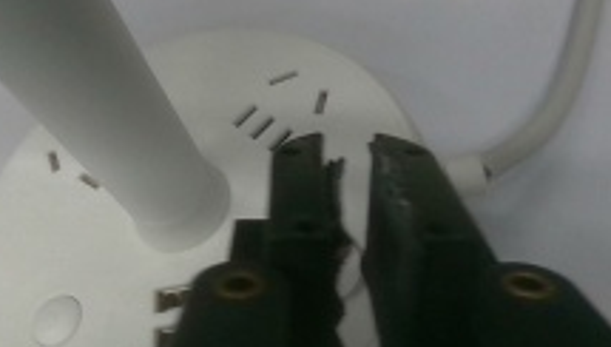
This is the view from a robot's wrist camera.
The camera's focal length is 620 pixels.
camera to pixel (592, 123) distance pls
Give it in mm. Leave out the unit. 170
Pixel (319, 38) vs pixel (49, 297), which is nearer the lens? pixel (49, 297)
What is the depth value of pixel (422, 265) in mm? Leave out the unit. 76
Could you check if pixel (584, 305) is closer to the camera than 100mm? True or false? True.
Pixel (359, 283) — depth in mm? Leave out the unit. 109
